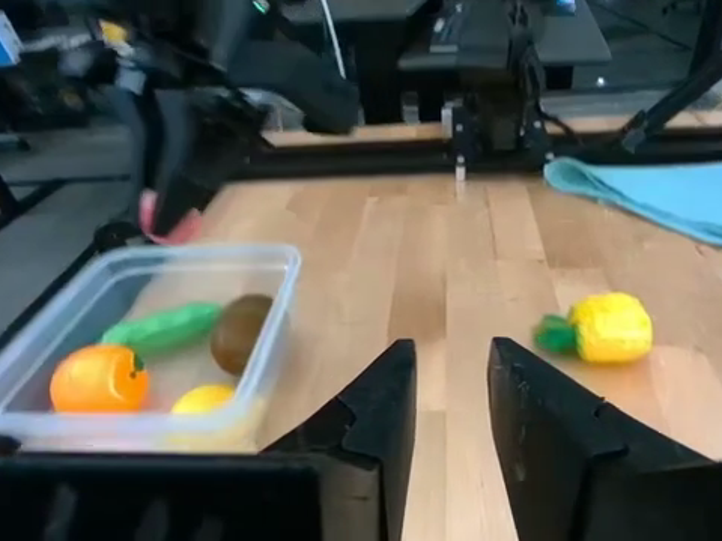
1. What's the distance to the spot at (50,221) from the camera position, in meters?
2.491 m.
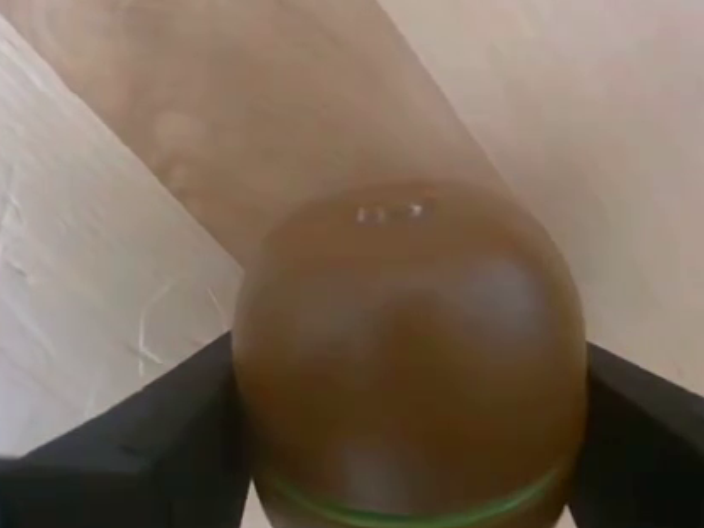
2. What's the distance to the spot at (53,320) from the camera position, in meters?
0.096 m.
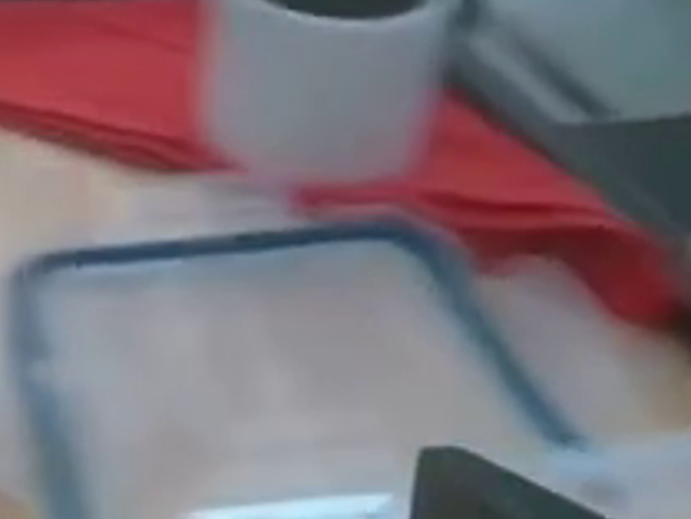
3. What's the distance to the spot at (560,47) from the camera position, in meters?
2.721 m.
